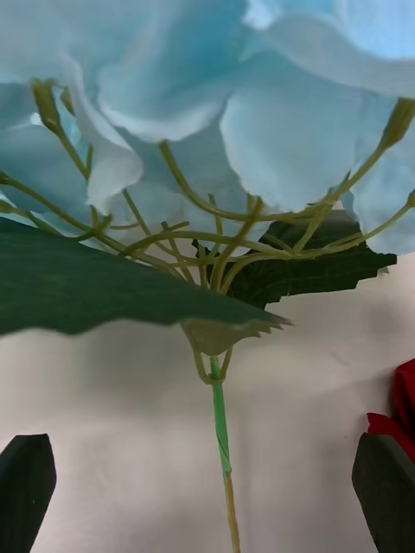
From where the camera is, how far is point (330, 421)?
5.90 inches

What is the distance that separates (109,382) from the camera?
136mm

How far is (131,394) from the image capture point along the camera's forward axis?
137mm

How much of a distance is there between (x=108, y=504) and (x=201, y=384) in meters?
0.058

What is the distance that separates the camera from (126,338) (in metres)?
0.139

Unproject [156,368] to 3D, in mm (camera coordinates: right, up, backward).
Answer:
(-20, -38, -140)

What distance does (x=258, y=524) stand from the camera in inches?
5.49

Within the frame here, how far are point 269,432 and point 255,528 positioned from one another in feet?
0.127

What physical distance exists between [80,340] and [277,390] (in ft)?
0.280

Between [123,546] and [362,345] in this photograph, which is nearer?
[123,546]

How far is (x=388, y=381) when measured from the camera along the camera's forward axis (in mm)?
157

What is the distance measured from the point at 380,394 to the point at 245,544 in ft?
0.286

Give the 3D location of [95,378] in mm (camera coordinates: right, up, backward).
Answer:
(-44, -41, -135)

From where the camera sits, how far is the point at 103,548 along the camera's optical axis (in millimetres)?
129

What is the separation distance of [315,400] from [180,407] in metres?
0.060

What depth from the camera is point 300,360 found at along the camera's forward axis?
0.151 meters

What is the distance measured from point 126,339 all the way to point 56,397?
3.5 cm

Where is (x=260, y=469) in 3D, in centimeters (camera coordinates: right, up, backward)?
(2.3, -8.2, -14.2)

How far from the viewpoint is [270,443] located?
144mm
